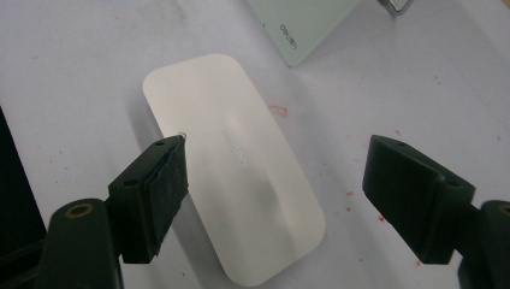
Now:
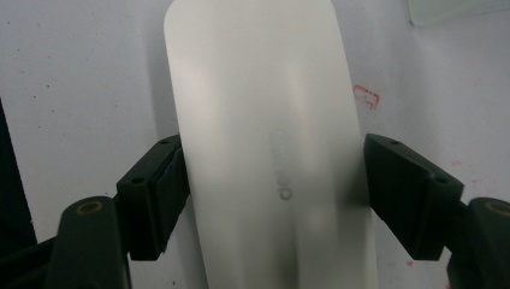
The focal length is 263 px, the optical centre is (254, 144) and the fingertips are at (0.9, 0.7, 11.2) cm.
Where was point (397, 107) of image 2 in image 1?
[300, 112]
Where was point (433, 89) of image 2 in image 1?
[317, 97]
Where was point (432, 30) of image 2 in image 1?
[302, 67]
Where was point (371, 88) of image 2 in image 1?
[279, 105]
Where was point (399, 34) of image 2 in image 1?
[284, 73]
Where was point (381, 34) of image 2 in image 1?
[274, 75]
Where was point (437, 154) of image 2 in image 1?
[335, 134]
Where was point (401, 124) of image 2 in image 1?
[305, 121]
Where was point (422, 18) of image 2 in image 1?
[294, 61]
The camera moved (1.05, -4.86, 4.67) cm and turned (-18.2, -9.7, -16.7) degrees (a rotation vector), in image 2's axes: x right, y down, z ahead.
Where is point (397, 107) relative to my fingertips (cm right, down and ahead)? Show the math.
Same point in image 1: (300, 112)
Lens distortion: small
Without the rotation = (300, 112) rotated by (18.2, 9.7, 16.7) degrees = (376, 42)
Shift in y = 42 - 107 = -65 px
Pixels from centre = 42 - 144 = -102 px
Depth = (focal length · move down - pixels from centre · move ahead) / shift = (263 · (-4.86) - (-102) · 4.67) / (-65) = (-1278.18 - (-476.34)) / (-65) = -801.84 / (-65) = 12.3 cm
Right of the camera = (x - centre x) · depth / focal length = (397 - 254) · 12.3 / 263 = 6.7 cm
Down from the camera = (y - centre y) · depth / focal length = (107 - 144) · 12.3 / 263 = -1.7 cm
Offset = (right, down, depth) - fingertips = (6.7, -1.7, 12.3) - (0.9, 0.7, 11.2) = (5.8, -2.4, 1.1) cm
Would the fingertips close on that exact spot? no
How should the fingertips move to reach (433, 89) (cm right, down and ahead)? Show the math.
Same point in image 1: (317, 97)
Lens distortion: small
Without the rotation = (317, 97) rotated by (18.2, 9.7, 16.7) degrees = (403, 29)
Shift in y = 29 - 89 = -60 px
Pixels from centre = 29 - 144 = -115 px
Depth = (focal length · move down - pixels from centre · move ahead) / shift = (263 · (-4.86) - (-115) · 4.67) / (-60) = (-1278.18 - (-537.05)) / (-60) = -741.13 / (-60) = 12.4 cm
Right of the camera ≈ 8.6 cm
Down from the camera ≈ -2.6 cm
Offset = (right, down, depth) - fingertips = (8.6, -2.6, 12.4) - (0.9, 0.7, 11.2) = (7.7, -3.3, 1.2) cm
Would the fingertips close on that exact spot? no
